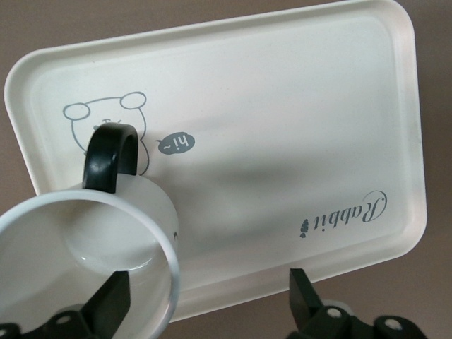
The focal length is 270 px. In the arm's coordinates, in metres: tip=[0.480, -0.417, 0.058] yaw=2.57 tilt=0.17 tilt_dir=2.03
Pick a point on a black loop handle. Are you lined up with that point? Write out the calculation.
Black loop handle: pixel (103, 161)
Where the gripper would land: (204, 235)
Offset right in the image: about -0.054 m
Offset up in the image: about 0.072 m
Image right, in the arm's axes = (cos(yaw), sin(yaw)) = (cos(2.57), sin(2.57)) = (-0.841, 0.541)
Image up, in the arm's axes = (-sin(yaw), cos(yaw)) = (-0.541, -0.841)
Move = offset right * image right + offset up * image up = -0.054 * (-0.841, 0.541) + 0.072 * (-0.541, -0.841) = (0.006, -0.090) m
Goal = tip + move = (0.480, -0.417) + (0.006, -0.090) = (0.486, -0.507) m
Distance to move = sqrt(0.006^2 + (-0.090)^2) = 0.090 m
Lined up (within 0.02 m)? 0.090 >= 0.02, so no
